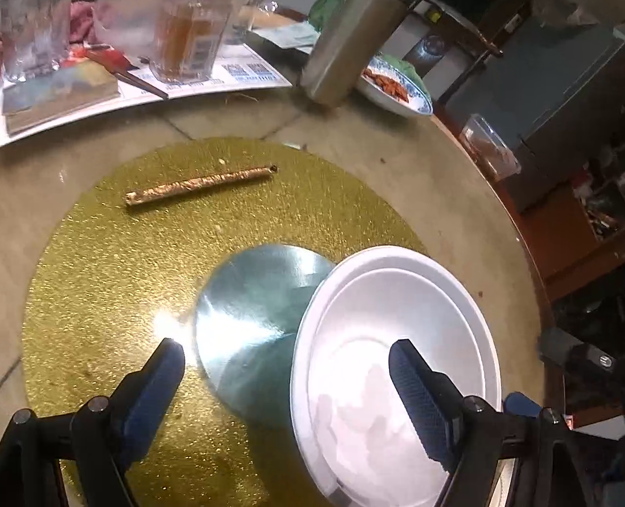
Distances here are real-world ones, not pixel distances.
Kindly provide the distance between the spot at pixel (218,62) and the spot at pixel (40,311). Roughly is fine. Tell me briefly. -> Somewhere around 30 cm.
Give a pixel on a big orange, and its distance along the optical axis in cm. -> This photo doesn't show any big orange.
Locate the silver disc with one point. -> (251,311)
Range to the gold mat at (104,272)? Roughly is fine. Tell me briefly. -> 14 cm or so.
